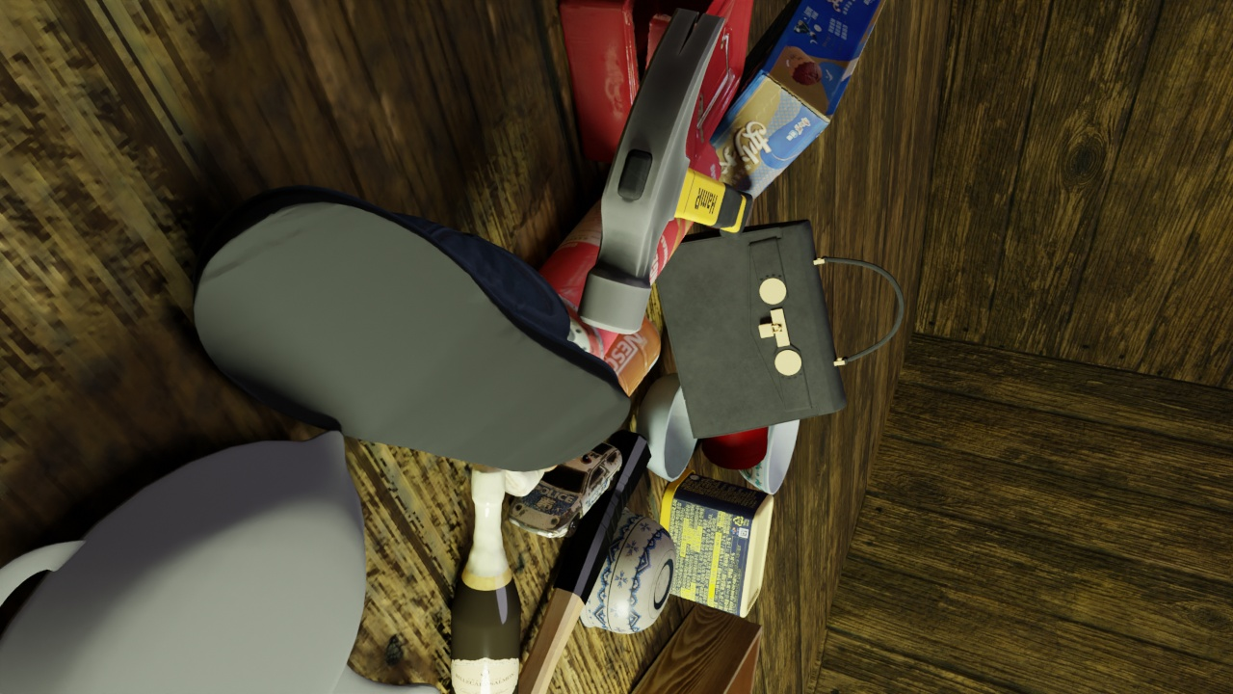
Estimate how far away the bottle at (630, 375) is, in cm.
62.3
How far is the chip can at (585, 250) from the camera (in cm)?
63.1
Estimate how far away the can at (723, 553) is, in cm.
97.1
